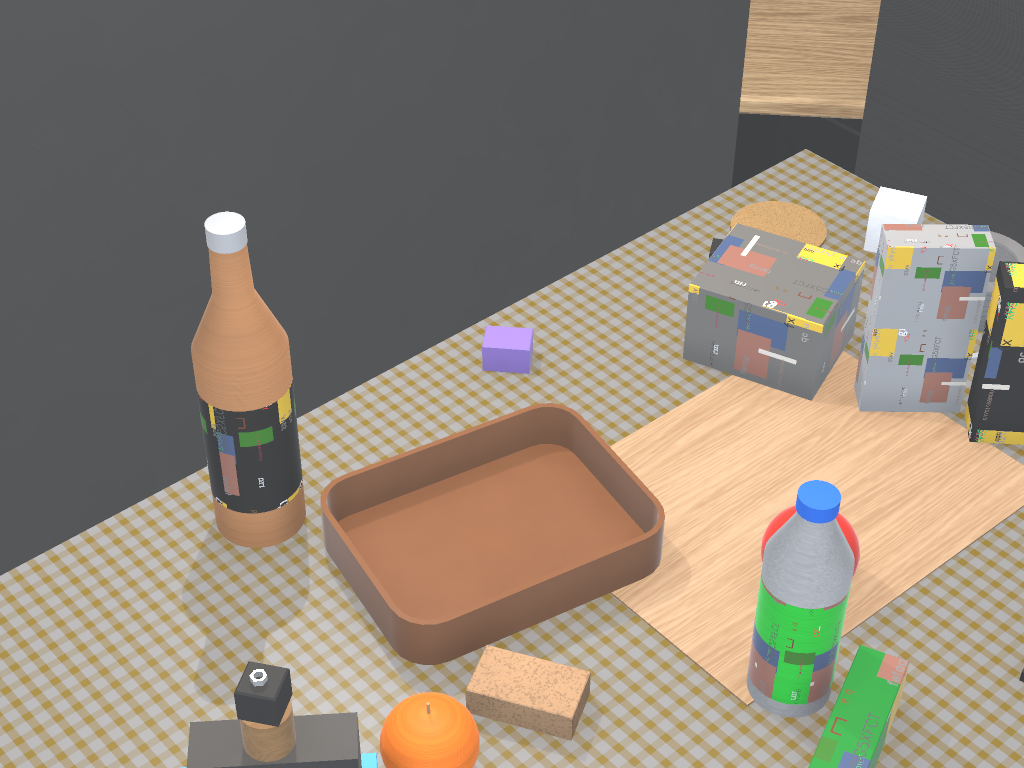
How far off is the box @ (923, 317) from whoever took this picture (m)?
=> 1.51
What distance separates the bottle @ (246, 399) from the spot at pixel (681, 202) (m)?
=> 0.81
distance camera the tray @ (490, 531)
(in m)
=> 1.45
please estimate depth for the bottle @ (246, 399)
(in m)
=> 1.34
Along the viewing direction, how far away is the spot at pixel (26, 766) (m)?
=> 1.27
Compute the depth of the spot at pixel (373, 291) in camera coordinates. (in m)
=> 1.72
